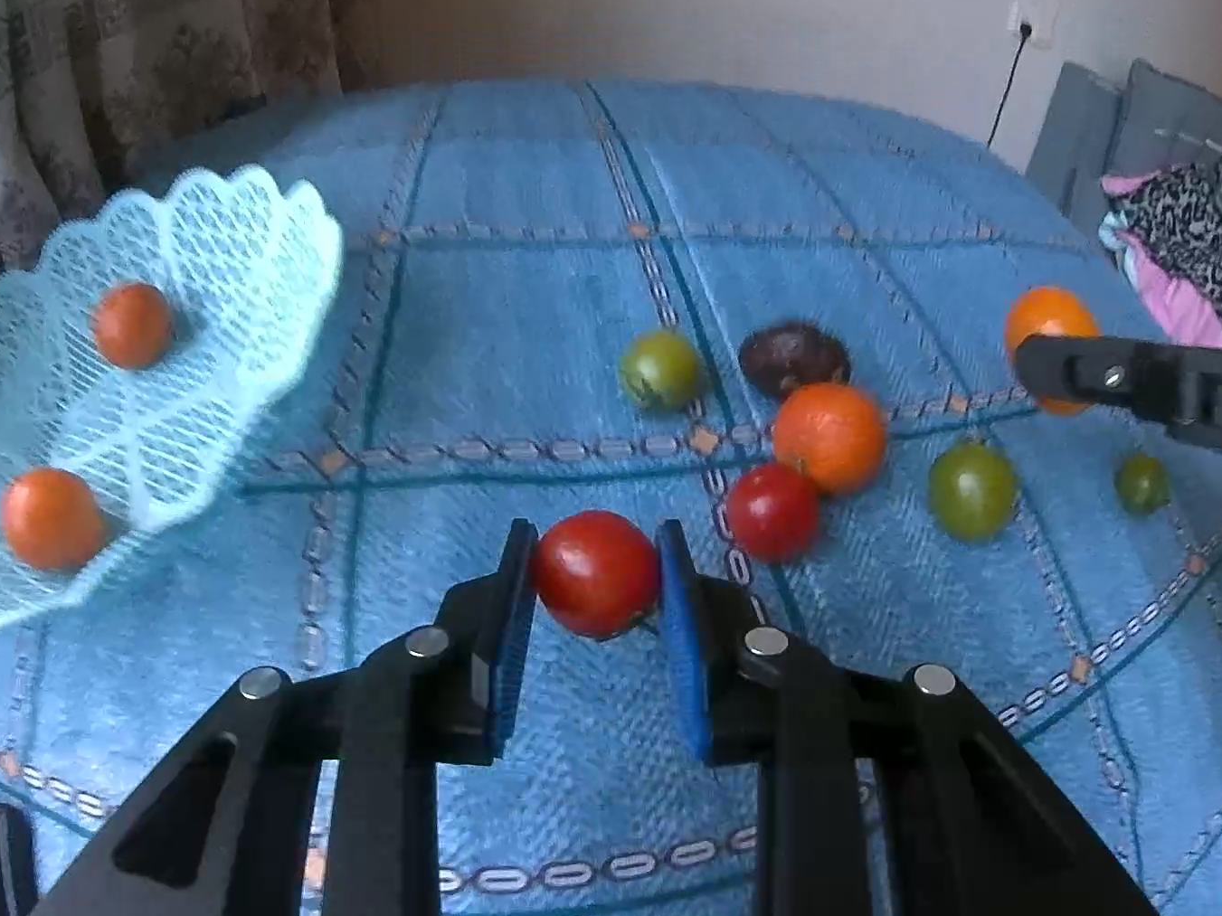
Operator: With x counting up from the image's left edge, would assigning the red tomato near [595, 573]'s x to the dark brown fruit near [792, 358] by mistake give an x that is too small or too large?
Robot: too small
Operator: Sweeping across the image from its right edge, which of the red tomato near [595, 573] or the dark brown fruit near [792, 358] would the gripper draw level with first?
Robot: the dark brown fruit
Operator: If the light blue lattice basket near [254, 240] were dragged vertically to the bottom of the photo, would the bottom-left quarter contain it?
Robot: yes
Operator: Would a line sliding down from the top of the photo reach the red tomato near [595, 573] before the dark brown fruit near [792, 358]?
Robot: no
